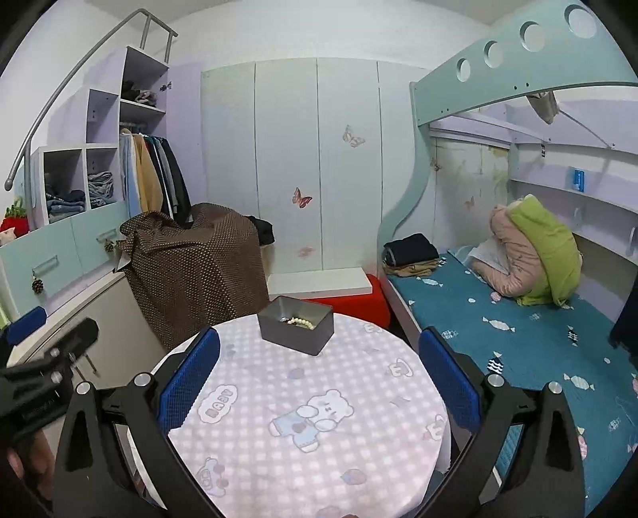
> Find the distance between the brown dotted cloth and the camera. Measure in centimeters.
84.6 cm.
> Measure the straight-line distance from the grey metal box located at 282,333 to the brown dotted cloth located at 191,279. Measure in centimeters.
54.8 cm.
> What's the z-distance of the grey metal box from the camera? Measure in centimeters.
48.8 cm.
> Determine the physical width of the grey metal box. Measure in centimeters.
16.4 cm.
